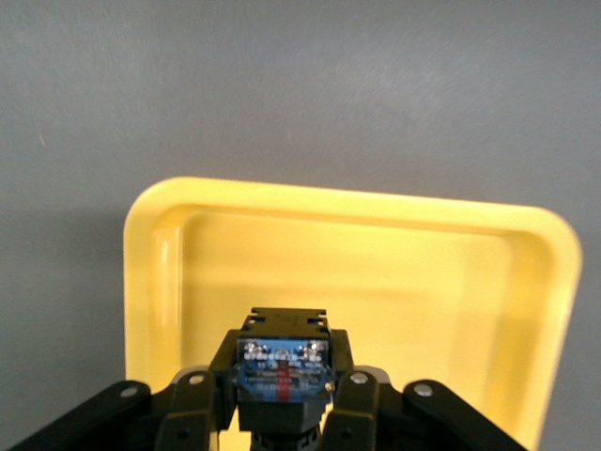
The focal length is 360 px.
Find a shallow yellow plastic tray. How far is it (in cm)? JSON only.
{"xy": [449, 291], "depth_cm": 24.6}
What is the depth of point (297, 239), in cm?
23.6
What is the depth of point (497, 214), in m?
0.21
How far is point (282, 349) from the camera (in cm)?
13.7
